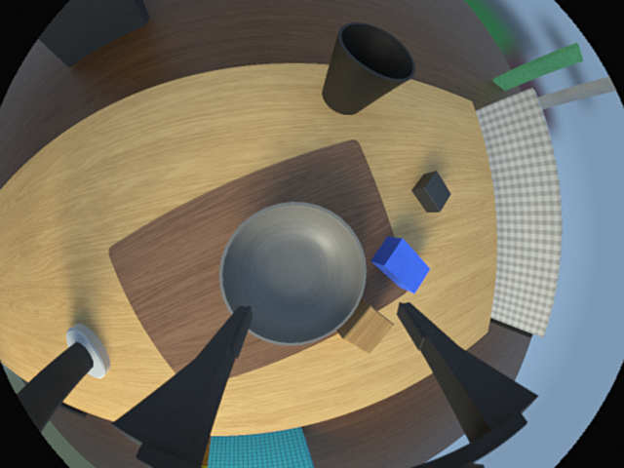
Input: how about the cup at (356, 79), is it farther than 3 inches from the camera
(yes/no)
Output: yes
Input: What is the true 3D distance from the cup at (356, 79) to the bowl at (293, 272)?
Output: about 7.9 inches
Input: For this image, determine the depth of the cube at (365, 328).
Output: about 7.8 inches
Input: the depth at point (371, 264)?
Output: about 9.6 inches
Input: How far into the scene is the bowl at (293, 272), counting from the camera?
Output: about 8.6 inches
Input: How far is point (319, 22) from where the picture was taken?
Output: about 36.5 inches
